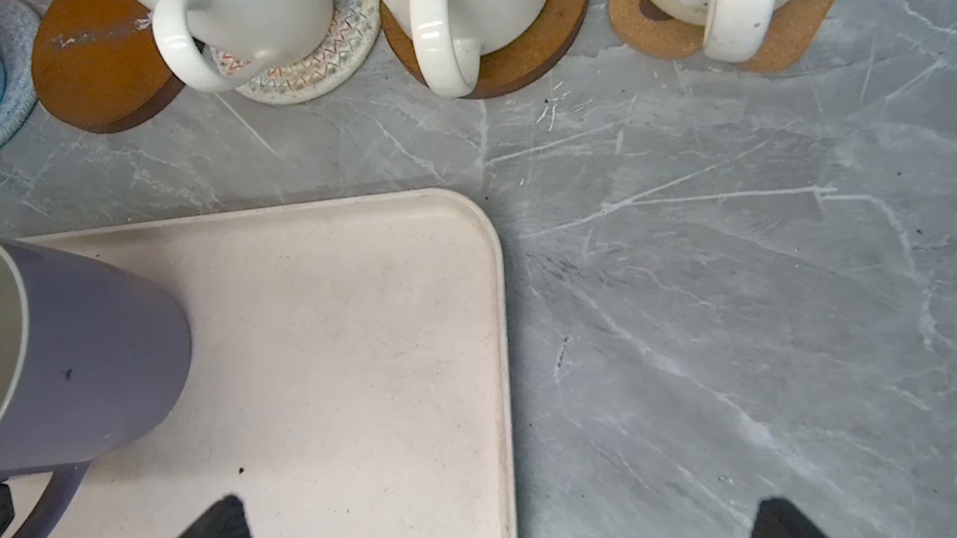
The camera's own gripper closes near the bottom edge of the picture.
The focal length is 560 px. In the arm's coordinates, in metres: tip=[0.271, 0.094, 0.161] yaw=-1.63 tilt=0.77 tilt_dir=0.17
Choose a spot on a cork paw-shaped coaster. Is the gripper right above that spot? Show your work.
Cork paw-shaped coaster: pixel (664, 37)
Where the gripper would land: (579, 437)
Error right in the image: about 0.047 m
Error up in the image: about 0.168 m
Image right, in the arm's axes = (cos(yaw), sin(yaw)) = (cos(-1.63), sin(-1.63)) = (-0.059, -0.998)
Image up, in the arm's axes = (-sin(yaw), cos(yaw)) = (0.998, -0.059)
Move = error right * image right + error up * image up = 0.047 * (-0.059, -0.998) + 0.168 * (0.998, -0.059) = (0.165, -0.057) m
New position = tip + move = (0.271, 0.094) + (0.165, -0.057) = (0.436, 0.037) m
Length of the move = sqrt(0.165^2 + (-0.057)^2) = 0.175 m
Lined up (within 0.02 m)? 0.175 >= 0.02, so no
